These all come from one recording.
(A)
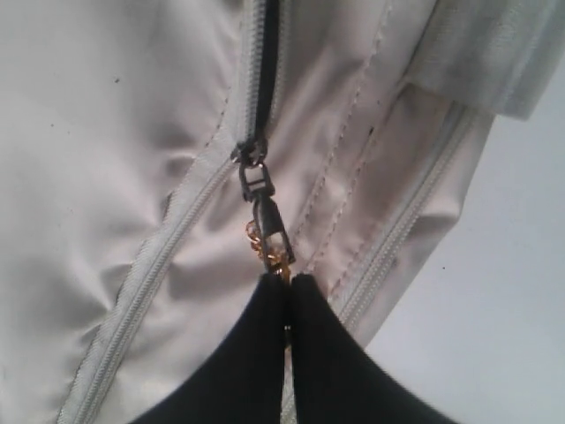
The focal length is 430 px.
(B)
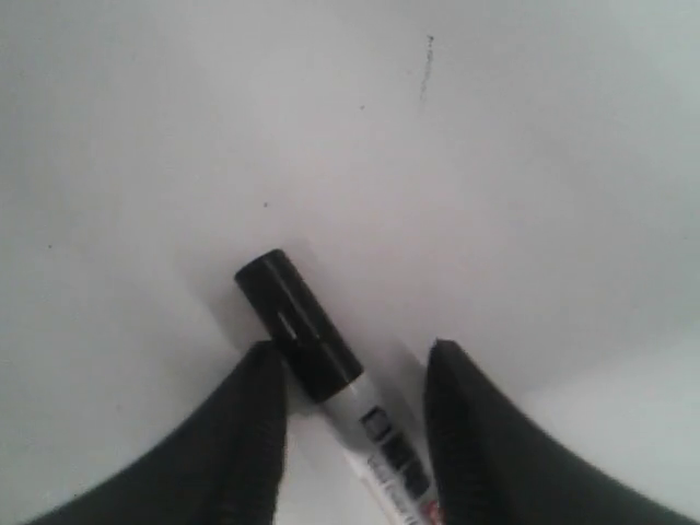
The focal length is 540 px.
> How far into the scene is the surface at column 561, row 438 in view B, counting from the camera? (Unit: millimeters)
138mm
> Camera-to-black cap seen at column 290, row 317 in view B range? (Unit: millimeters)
129mm
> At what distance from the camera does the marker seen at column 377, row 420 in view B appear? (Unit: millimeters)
130mm
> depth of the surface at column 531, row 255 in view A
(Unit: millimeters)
254mm
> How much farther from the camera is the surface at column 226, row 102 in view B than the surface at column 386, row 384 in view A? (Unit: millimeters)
78mm
